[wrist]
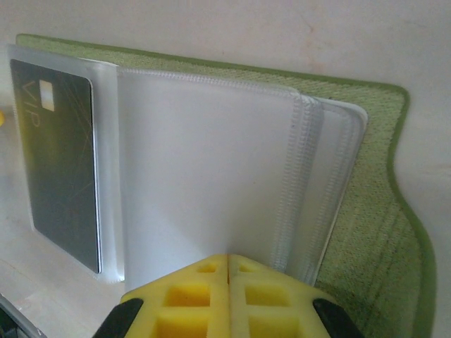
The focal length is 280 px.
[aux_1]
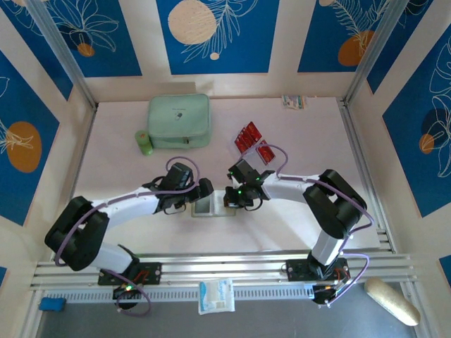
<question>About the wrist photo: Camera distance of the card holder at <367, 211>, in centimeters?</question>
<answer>around 7.2 cm</answer>
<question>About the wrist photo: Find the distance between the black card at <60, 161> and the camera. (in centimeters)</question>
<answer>around 11.7 cm</answer>
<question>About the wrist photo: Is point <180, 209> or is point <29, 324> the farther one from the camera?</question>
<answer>point <29, 324></answer>
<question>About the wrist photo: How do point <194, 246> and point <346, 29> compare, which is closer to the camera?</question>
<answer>point <346, 29></answer>
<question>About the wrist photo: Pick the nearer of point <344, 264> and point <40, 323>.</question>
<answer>point <344, 264></answer>
